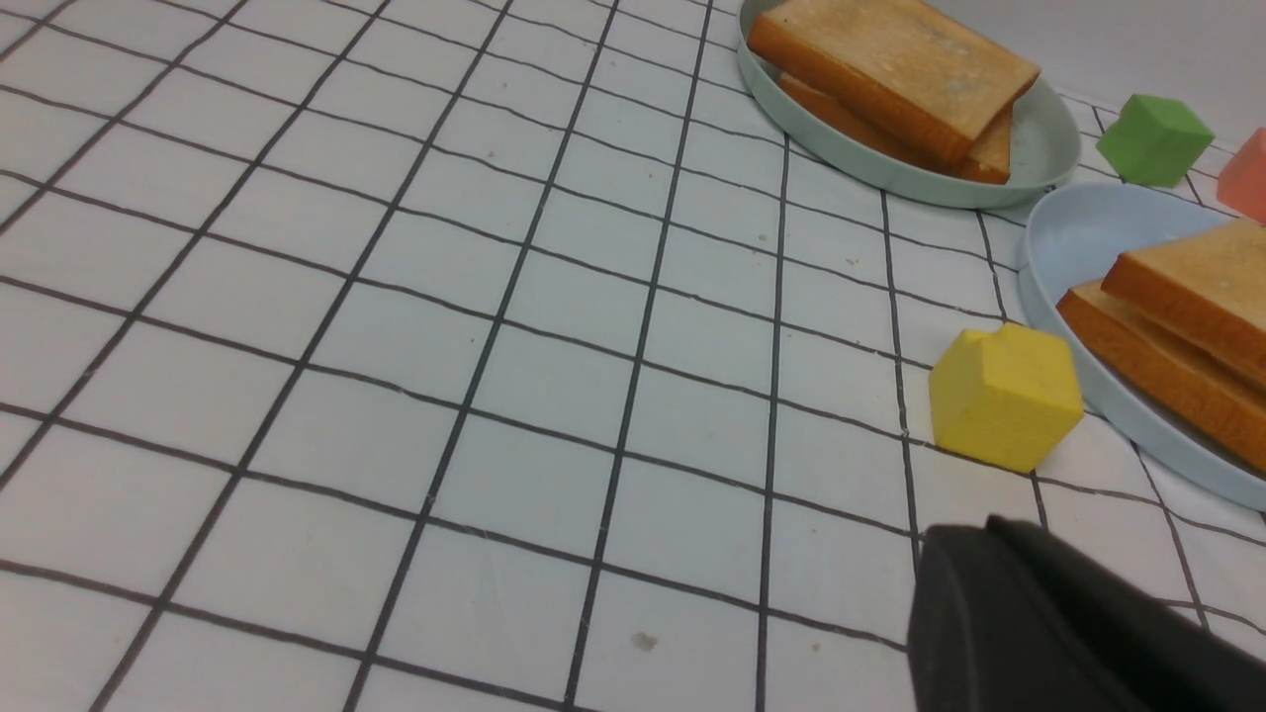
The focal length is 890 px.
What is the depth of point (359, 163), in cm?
32.5
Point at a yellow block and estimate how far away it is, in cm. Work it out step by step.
Pixel: (1003, 395)
Endpoints: (932, 370), (1080, 420)
Size in the image = √((1080 − 932)² + (420 − 370)²) = 156 px
True size ≈ 5.1 cm
Depth = focal length × true size ÷ size in the image = 890 × 5.1 ÷ 156 = 29.1 cm
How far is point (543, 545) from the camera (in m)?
0.24
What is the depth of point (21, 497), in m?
0.21
